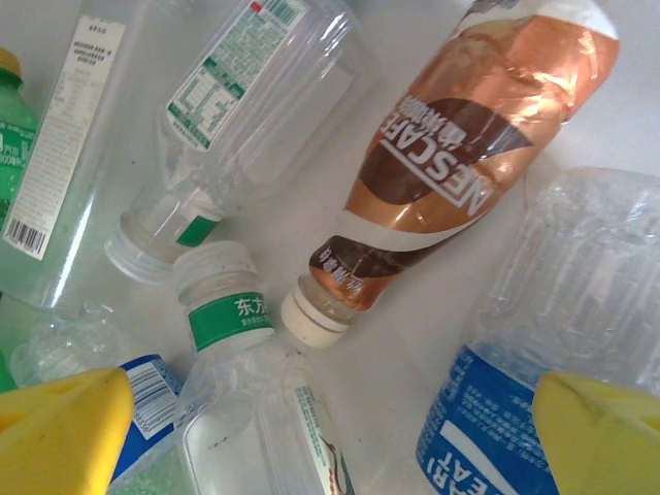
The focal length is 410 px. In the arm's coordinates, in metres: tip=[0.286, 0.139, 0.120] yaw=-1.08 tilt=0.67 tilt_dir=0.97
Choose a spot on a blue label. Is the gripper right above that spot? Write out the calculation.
Blue label: pixel (480, 446)
Going straight down, the gripper lands at: (408, 344)
Gap right in the picture ≈ 0.032 m
Gap up in the picture ≈ -0.024 m
Picture right, in the arm's axes = (cos(yaw), sin(yaw)) = (cos(-1.08), sin(-1.08)) = (0.471, -0.882)
Picture up, in the arm's axes = (-sin(yaw), cos(yaw)) = (0.882, 0.471)
Move = gap right × picture right + gap up × picture up = 0.032 × (0.471, -0.882) + (-0.024) × (0.882, 0.471) = (-0.006, -0.040) m
Target = tip + move = (0.286, 0.139) + (-0.006, -0.040) = (0.280, 0.099) m
Length of the move = √((-0.006)² + (-0.040)²) = 0.040 m
Lined up (within 0.02 m)? 0.040 ≥ 0.02, so no
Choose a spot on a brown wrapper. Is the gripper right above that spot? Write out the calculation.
Brown wrapper: pixel (496, 95)
Going straight down, the gripper lands at: (408, 344)
Gap right in the picture ≈ 0.040 m
Gap up in the picture ≈ 0.088 m
Picture right, in the arm's axes = (cos(yaw), sin(yaw)) = (cos(-1.08), sin(-1.08)) = (0.471, -0.882)
Picture up, in the arm's axes = (-sin(yaw), cos(yaw)) = (0.882, 0.471)
Move = gap right × picture right + gap up × picture up = 0.040 × (0.471, -0.882) + 0.088 × (0.882, 0.471) = (0.096, 0.006) m
Target = tip + move = (0.286, 0.139) + (0.096, 0.006) = (0.382, 0.145) m
Length of the move = √(0.096² + 0.006²) = 0.096 m
Lined up (within 0.02 m)? 0.096 ≥ 0.02, so no
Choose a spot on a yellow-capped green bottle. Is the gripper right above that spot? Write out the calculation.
Yellow-capped green bottle: pixel (19, 123)
Going straight down, the gripper lands at: (408, 344)
Gap right in the picture ≈ -0.236 m
Gap up in the picture ≈ 0.129 m
Picture right, in the arm's axes = (cos(yaw), sin(yaw)) = (cos(-1.08), sin(-1.08)) = (0.471, -0.882)
Picture up, in the arm's axes = (-sin(yaw), cos(yaw)) = (0.882, 0.471)
Move = gap right × picture right + gap up × picture up = -0.236 × (0.471, -0.882) + 0.129 × (0.882, 0.471) = (0.003, 0.269) m
Target = tip + move = (0.286, 0.139) + (0.003, 0.269) = (0.289, 0.408) m
Length of the move = √(0.003² + 0.269²) = 0.269 m
Lined up (within 0.02 m)? 0.269 ≥ 0.02, so no
